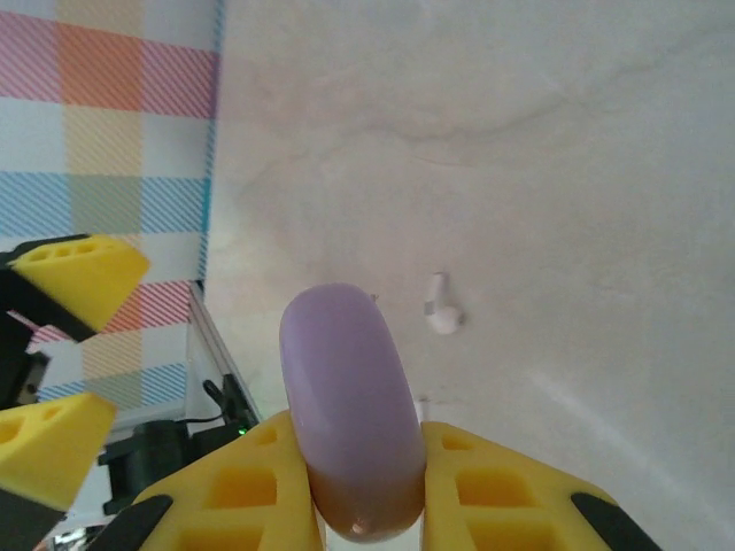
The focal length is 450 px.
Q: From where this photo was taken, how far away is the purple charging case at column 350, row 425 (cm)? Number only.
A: 6.9
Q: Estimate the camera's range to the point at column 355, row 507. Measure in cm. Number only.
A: 6.9
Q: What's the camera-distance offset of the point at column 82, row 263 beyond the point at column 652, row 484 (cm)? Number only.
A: 6.4
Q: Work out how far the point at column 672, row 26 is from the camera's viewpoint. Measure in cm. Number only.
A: 15.0
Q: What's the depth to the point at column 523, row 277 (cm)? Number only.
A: 20.7
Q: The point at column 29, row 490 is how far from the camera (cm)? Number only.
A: 15.0
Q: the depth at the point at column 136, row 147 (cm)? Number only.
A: 60.1
